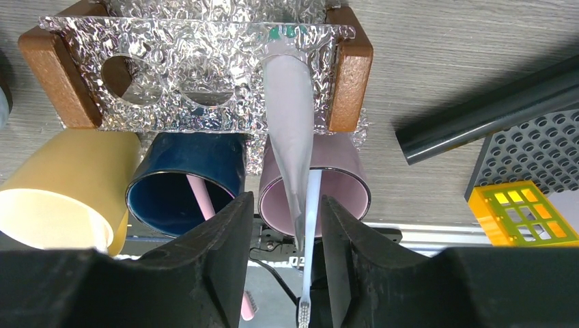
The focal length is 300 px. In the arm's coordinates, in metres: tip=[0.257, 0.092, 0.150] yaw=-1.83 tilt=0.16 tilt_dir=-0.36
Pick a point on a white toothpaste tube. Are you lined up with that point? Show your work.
White toothpaste tube: pixel (288, 102)
Going straight down, the gripper lands at: (285, 77)
Offset right in the image: about 0.002 m
Offset up in the image: about 0.036 m (measured parallel to the ground, though from here the point appears below the landing spot)
Image right, in the arm's axes = (cos(yaw), sin(yaw)) = (cos(-1.83), sin(-1.83)) = (-0.256, -0.967)
Image up, in the arm's axes = (-sin(yaw), cos(yaw)) = (0.967, -0.256)
Move = offset right * image right + offset up * image up = 0.002 * (-0.256, -0.967) + 0.036 * (0.967, -0.256) = (0.034, -0.011) m
Target = tip + move = (0.257, 0.092) + (0.034, -0.011) = (0.291, 0.081) m
Length of the move = sqrt(0.034^2 + (-0.011)^2) = 0.036 m
Lined up (within 0.02 m)? 0.036 >= 0.02, so no
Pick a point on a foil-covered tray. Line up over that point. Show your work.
Foil-covered tray: pixel (191, 68)
Going straight down, the gripper lands at: (285, 77)
Offset right in the image: about -0.056 m
Offset up in the image: about 0.037 m
Image right, in the arm's axes = (cos(yaw), sin(yaw)) = (cos(-1.83), sin(-1.83)) = (-0.256, -0.967)
Image up, in the arm's axes = (-sin(yaw), cos(yaw)) = (0.967, -0.256)
Move = offset right * image right + offset up * image up = -0.056 * (-0.256, -0.967) + 0.037 * (0.967, -0.256) = (0.050, 0.045) m
Target = tip + move = (0.257, 0.092) + (0.050, 0.045) = (0.307, 0.137) m
Length of the move = sqrt(0.050^2 + 0.045^2) = 0.067 m
Already lined up (within 0.02 m)? 0.067 >= 0.02, so no
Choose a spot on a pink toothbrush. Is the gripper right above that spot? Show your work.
Pink toothbrush: pixel (201, 195)
Going straight down, the gripper lands at: (285, 77)
Offset right in the image: about -0.073 m
Offset up in the image: about -0.078 m
Image right, in the arm's axes = (cos(yaw), sin(yaw)) = (cos(-1.83), sin(-1.83)) = (-0.256, -0.967)
Image up, in the arm's axes = (-sin(yaw), cos(yaw)) = (0.967, -0.256)
Move = offset right * image right + offset up * image up = -0.073 * (-0.256, -0.967) + (-0.078) * (0.967, -0.256) = (-0.057, 0.091) m
Target = tip + move = (0.257, 0.092) + (-0.057, 0.091) = (0.200, 0.183) m
Length of the move = sqrt((-0.057)^2 + 0.091^2) = 0.107 m
Lined up (within 0.02 m)? 0.107 >= 0.02, so no
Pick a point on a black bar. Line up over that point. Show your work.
Black bar: pixel (491, 109)
Going straight down, the gripper lands at: (285, 77)
Offset right in the image: about 0.176 m
Offset up in the image: about -0.017 m
Image right, in the arm's axes = (cos(yaw), sin(yaw)) = (cos(-1.83), sin(-1.83)) = (-0.256, -0.967)
Image up, in the arm's axes = (-sin(yaw), cos(yaw)) = (0.967, -0.256)
Move = offset right * image right + offset up * image up = 0.176 * (-0.256, -0.967) + (-0.017) * (0.967, -0.256) = (-0.061, -0.166) m
Target = tip + move = (0.257, 0.092) + (-0.061, -0.166) = (0.196, -0.074) m
Length of the move = sqrt((-0.061)^2 + (-0.166)^2) = 0.177 m
Already lined up (within 0.02 m)? 0.177 >= 0.02, so no
